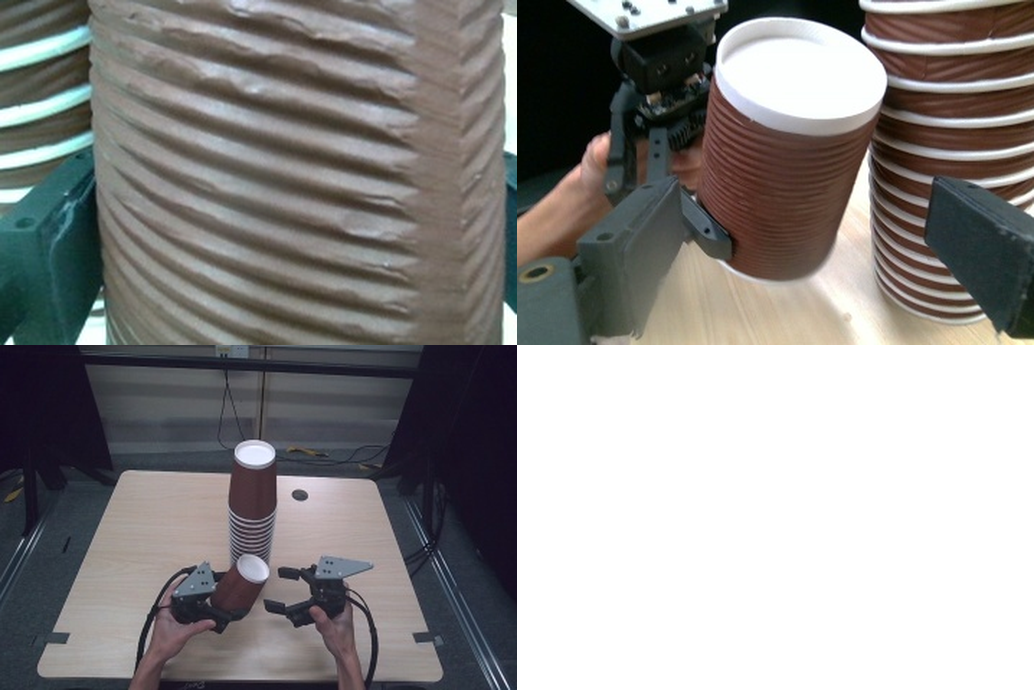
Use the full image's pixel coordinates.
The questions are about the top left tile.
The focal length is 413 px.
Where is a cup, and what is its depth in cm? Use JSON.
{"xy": [292, 144], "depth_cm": 5.2}
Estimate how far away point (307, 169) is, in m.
0.053
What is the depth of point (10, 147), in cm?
10.7
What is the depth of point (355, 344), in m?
0.055
